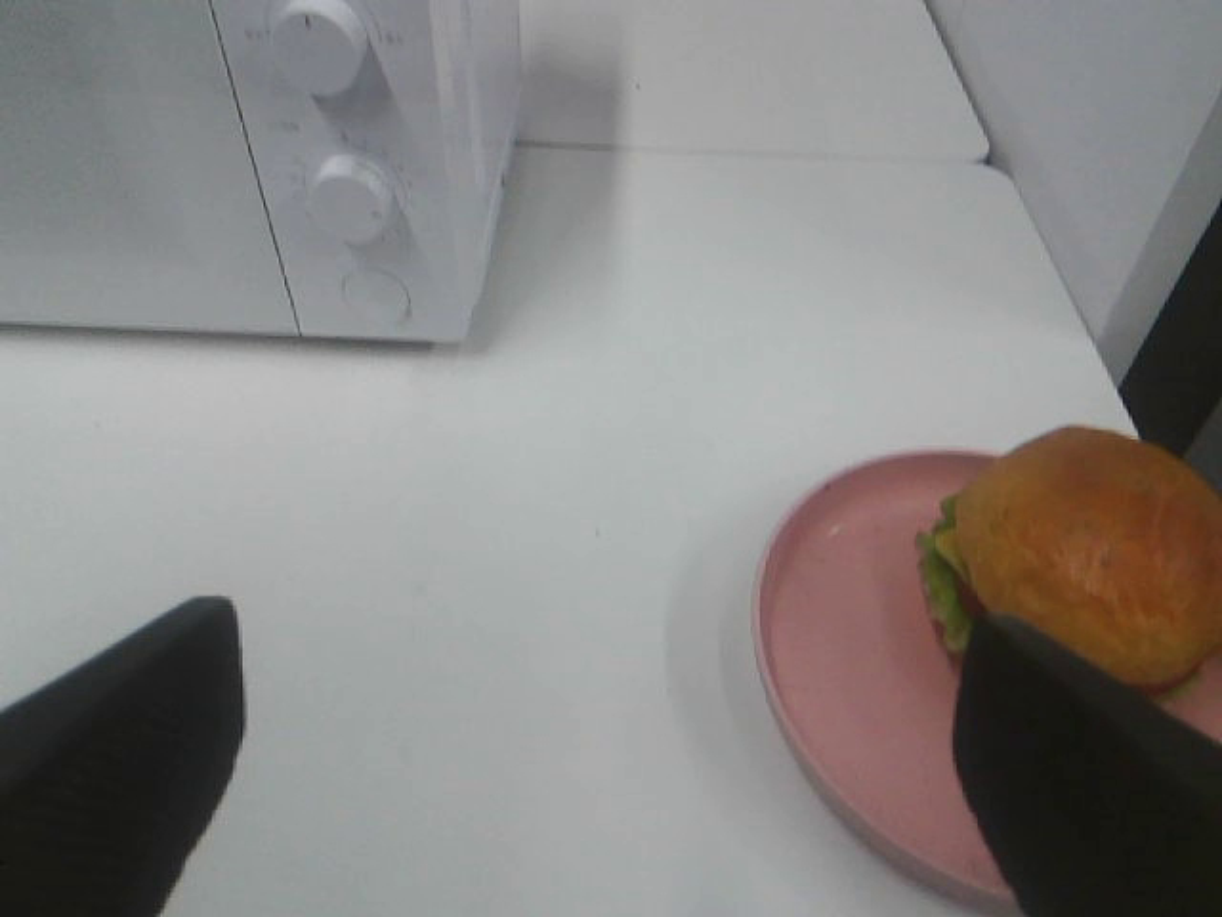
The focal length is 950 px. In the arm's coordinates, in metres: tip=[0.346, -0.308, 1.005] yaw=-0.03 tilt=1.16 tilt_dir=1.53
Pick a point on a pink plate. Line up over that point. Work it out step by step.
Pink plate: at (841, 633)
Spot straight below the gripper: below the image
Error right in the image ≈ 0.110 m
Error up in the image ≈ 0.158 m
Image right, in the arm's axes = (cos(yaw), sin(yaw)) = (cos(-0.03), sin(-0.03)) = (1.000, -0.030)
Image up, in the arm's axes = (-sin(yaw), cos(yaw)) = (0.030, 1.000)
Move = error right × image right + error up × image up = 0.110 × (1.000, -0.030) + 0.158 × (0.030, 1.000) = (0.115, 0.155) m
Goal = tip + move = (0.346, -0.308) + (0.115, 0.155) = (0.461, -0.153) m
Length of the move = √(0.115² + 0.155²) = 0.193 m
Lined up to begin with (within 0.02 m)? 0.193 ≥ 0.02, so no
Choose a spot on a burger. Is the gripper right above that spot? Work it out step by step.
Burger: at (1089, 554)
Spot straight below the gripper: below the image
Error right in the image ≈ 0.166 m
Error up in the image ≈ 0.130 m
Image right, in the arm's axes = (cos(yaw), sin(yaw)) = (cos(-0.03), sin(-0.03)) = (1.000, -0.030)
Image up, in the arm's axes = (-sin(yaw), cos(yaw)) = (0.030, 1.000)
Move = error right × image right + error up × image up = 0.166 × (1.000, -0.030) + 0.130 × (0.030, 1.000) = (0.170, 0.125) m
Goal = tip + move = (0.346, -0.308) + (0.170, 0.125) = (0.516, -0.183) m
Length of the move = √(0.170² + 0.125²) = 0.211 m
Lined up (within 0.02 m)? 0.211 ≥ 0.02, so no
